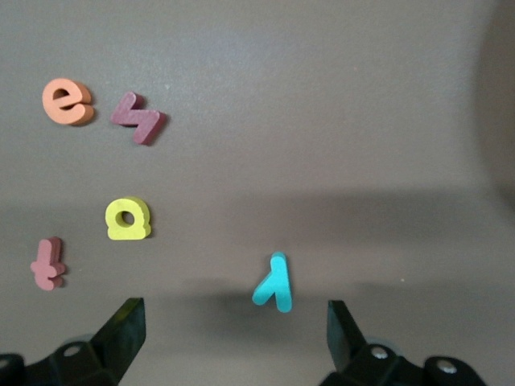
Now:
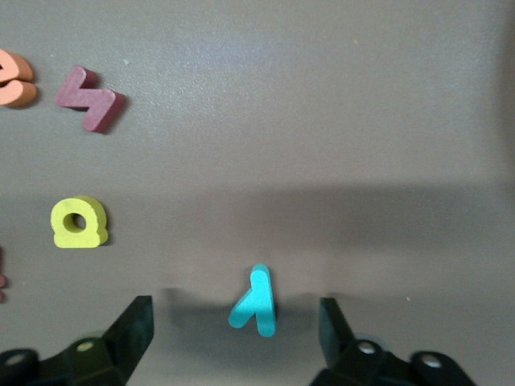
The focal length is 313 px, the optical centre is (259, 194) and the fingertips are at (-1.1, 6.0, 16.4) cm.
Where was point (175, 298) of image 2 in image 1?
[207, 282]
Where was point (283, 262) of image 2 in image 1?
[297, 250]
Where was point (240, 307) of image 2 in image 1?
[262, 287]
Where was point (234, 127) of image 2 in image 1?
[256, 139]
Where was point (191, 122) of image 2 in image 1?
[221, 135]
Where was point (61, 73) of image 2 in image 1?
[114, 96]
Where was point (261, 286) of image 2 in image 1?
[280, 270]
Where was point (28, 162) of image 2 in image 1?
[86, 169]
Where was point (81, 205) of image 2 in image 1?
[130, 204]
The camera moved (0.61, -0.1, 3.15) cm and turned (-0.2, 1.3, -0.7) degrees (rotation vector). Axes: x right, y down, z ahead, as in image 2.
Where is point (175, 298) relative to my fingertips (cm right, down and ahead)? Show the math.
In image 1: (207, 282)
Lens distortion: small
With the camera's turn undone = (207, 282) rotated by (0.2, -1.3, 0.7) degrees = (199, 280)
Parallax in x = 199 - 175 = 24 px
Pixels from centre = 199 - 259 = -60 px
Depth = (focal length × move right - pixels from centre × move ahead) / parallax = (313 × 0.61 - (-60) × 3.15) / 24 = (190.93 - (-189)) / 24 = 379.93 / 24 = 15.8 cm
Right of the camera = (x - centre x) × depth / focal length = (175 - 259) × 15.8 / 313 = -4.2 cm
Down from the camera = (y - centre y) × depth / focal length = (298 - 194) × 15.8 / 313 = 5.2 cm
From the fingertips = (right, down, depth) - fingertips = (-4.2, 5.2, 15.8) - (-1.1, 6.0, 16.4) = (-3.1, -0.8, -0.6) cm
Between the fingers? maybe
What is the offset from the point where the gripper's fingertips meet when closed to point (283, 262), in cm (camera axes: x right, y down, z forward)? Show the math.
In image 1: (297, 250)
Lens distortion: small
With the camera's turn undone = (297, 250) rotated by (0.2, -1.3, 0.7) degrees = (289, 249)
Parallax in y = 249 - 262 = -13 px
Pixels from centre = 249 - 194 = 55 px
Depth = (focal length × move down - pixels from centre × move ahead) / parallax = (313 × (-0.1) - 55 × 3.15) / (-13) = (-31.3 - 173.25) / (-13) = -204.55 / (-13) = 15.7 cm
Right of the camera = (x - centre x) × depth / focal length = (283 - 259) × 15.7 / 313 = 1.2 cm
Down from the camera = (y - centre y) × depth / focal length = (262 - 194) × 15.7 / 313 = 3.4 cm
From the fingertips = (right, down, depth) - fingertips = (1.2, 3.4, 15.7) - (-1.1, 6.0, 16.4) = (2.3, -2.6, -0.7) cm
Between the fingers? no
